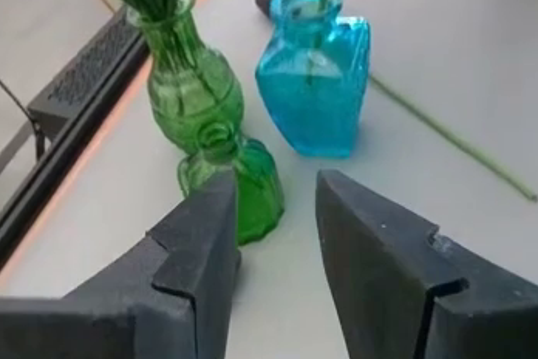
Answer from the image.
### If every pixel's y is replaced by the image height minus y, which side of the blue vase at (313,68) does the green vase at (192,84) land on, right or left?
left

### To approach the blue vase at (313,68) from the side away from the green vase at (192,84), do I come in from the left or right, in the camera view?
right

